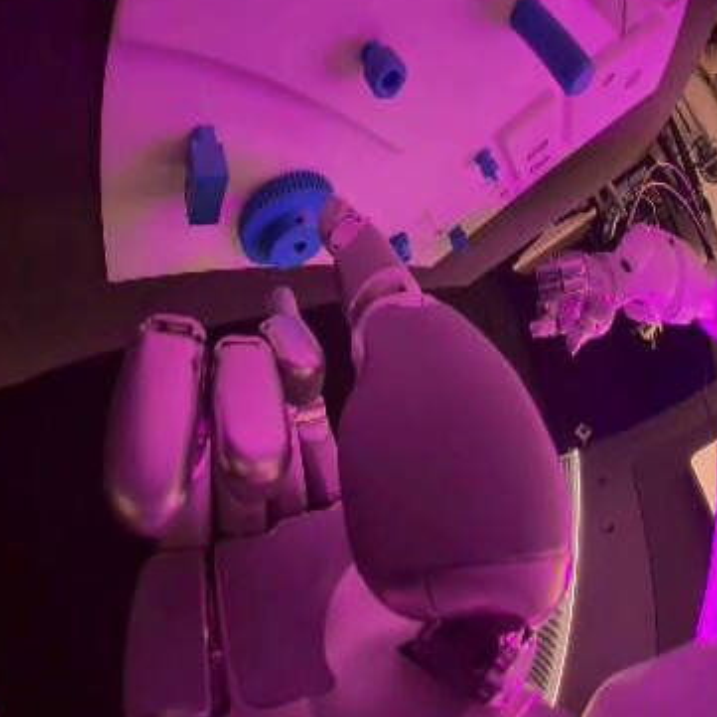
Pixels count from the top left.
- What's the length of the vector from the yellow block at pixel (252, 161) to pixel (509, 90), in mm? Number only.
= Not visible.
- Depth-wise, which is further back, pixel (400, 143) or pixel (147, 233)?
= pixel (400, 143)
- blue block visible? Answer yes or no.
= Yes.
